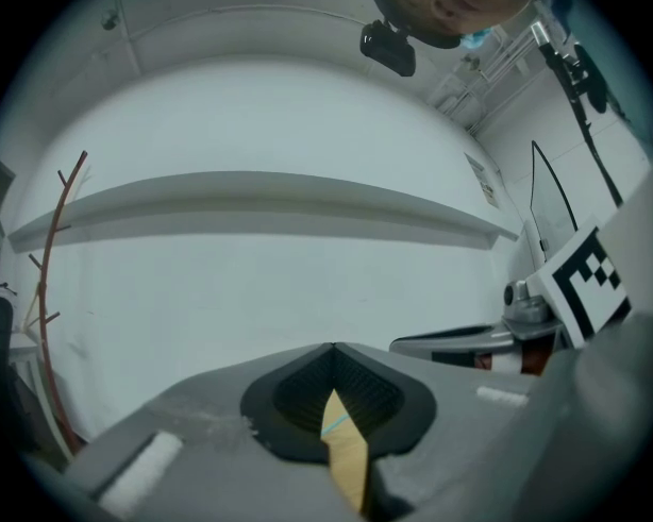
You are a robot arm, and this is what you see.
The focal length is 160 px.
1. What's the distance between the surface at x=431, y=156 and the surface at x=384, y=180? Round it.
roughly 53 centimetres
2. What's the depth of the surface at x=469, y=209 in this frame? Round it.
roughly 75 centimetres
3. From where the camera stands, is the surface at x=431, y=156 or the surface at x=354, y=190 closer?
the surface at x=354, y=190
4. distance from camera to the surface at x=357, y=117? Round it.
roughly 67 centimetres
5. Please report the distance between the lens and the surface at x=386, y=135. Round it.
roughly 69 centimetres
